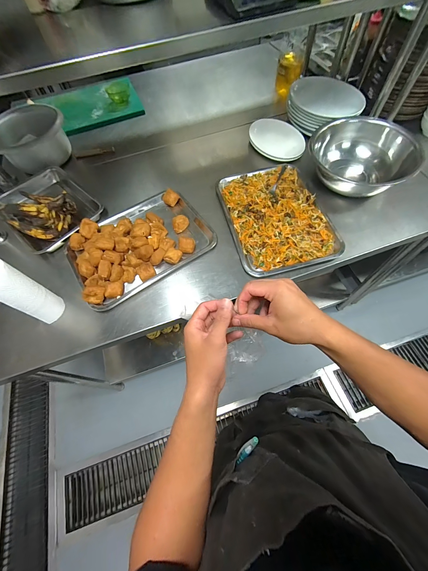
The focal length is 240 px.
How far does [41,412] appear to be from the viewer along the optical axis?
1.448 meters

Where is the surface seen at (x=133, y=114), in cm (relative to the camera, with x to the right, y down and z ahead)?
(-40.4, -86.2, 120.0)

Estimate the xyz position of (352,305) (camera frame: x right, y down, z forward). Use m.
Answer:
(0.902, 0.128, 1.546)

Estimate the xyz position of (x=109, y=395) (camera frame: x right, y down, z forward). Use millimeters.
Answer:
(-586, 614, 1332)

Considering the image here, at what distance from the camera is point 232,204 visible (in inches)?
32.27

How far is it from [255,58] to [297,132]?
0.724 metres

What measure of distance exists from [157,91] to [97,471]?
2083mm

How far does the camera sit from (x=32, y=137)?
875 millimetres

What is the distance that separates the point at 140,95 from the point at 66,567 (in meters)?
2.374

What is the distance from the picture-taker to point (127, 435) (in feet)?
4.300

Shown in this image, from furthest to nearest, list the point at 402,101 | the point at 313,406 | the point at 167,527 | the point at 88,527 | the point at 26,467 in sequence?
the point at 26,467 → the point at 88,527 → the point at 402,101 → the point at 313,406 → the point at 167,527

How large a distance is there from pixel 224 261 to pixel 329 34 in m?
1.691

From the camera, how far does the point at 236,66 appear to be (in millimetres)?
1339

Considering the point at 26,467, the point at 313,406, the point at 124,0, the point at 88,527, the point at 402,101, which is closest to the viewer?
the point at 313,406

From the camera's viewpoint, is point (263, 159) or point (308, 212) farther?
point (263, 159)

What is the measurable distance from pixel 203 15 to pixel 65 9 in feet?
1.334

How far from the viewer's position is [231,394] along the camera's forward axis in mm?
1361

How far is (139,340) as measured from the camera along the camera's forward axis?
1.339 m

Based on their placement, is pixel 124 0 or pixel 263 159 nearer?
pixel 124 0

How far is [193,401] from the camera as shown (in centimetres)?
29.8

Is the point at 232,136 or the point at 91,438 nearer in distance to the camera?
the point at 232,136

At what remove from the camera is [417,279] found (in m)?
1.473

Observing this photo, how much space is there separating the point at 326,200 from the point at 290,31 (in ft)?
2.664
